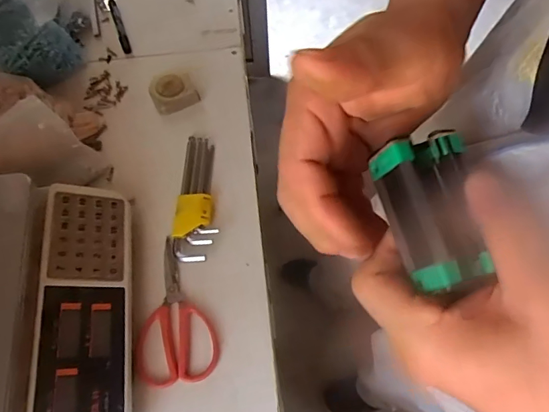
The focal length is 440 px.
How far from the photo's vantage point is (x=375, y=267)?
220mm

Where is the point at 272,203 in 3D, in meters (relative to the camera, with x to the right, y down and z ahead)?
(-0.006, -0.008, 1.506)

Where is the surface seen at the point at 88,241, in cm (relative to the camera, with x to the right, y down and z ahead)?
(-23.4, 4.4, 55.1)

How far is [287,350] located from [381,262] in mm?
1136

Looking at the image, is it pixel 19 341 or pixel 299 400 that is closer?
pixel 19 341

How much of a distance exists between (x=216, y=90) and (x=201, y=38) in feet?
0.430

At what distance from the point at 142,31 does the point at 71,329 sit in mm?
544

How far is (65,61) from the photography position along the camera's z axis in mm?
739

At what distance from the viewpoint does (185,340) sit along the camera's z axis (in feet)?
1.800

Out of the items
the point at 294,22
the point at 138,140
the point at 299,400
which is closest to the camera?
the point at 138,140

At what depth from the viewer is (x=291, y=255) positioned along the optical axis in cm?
144.1

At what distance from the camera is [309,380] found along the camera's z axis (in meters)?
1.251

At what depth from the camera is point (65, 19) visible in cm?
77.8

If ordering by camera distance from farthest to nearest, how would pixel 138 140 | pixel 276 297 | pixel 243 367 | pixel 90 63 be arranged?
1. pixel 276 297
2. pixel 90 63
3. pixel 138 140
4. pixel 243 367

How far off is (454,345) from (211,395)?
1.330ft

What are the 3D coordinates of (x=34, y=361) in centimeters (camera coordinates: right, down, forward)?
(-25.8, 16.7, 47.0)

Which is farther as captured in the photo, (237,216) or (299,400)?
(299,400)

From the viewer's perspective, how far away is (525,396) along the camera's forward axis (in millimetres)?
189

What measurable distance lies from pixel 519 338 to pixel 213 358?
42.1 centimetres

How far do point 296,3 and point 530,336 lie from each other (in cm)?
201.8

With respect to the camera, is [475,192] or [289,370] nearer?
[475,192]

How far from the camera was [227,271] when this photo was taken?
1.916 feet

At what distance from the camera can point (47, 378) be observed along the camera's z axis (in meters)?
0.469
